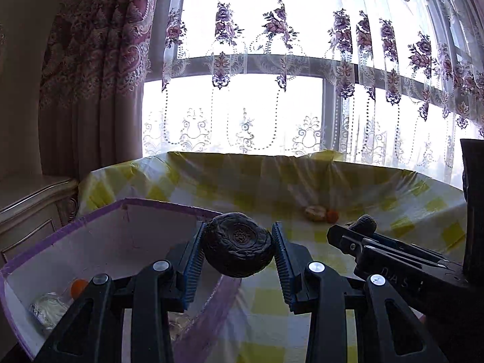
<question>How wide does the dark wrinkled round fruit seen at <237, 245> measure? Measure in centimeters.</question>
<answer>That'd be about 3.9 centimeters.</answer>
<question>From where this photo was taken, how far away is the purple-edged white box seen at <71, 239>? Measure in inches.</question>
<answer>About 9.6 inches.</answer>
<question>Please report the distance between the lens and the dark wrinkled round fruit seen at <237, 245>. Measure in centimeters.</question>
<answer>It's 10.1 centimeters away.</answer>
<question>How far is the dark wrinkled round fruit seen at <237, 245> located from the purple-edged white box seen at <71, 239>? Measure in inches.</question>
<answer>Somewhere around 12.4 inches.</answer>
